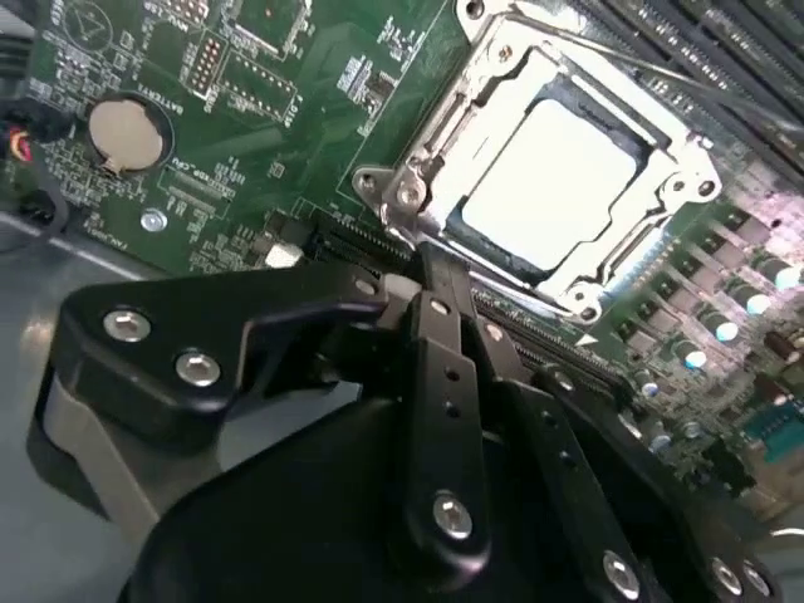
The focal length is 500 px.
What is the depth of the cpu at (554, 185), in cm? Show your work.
True size ≈ 4.4 cm
Endpoints: (508, 250), (596, 128)
Size in pixels = √((596 − 508)² + (250 − 128)²) = 150 px
Depth = focal length × true size / size in pixels = 500 × 4.4 / 150 = 14.7 cm
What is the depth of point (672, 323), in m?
0.18
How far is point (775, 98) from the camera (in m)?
0.15
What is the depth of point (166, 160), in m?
0.15
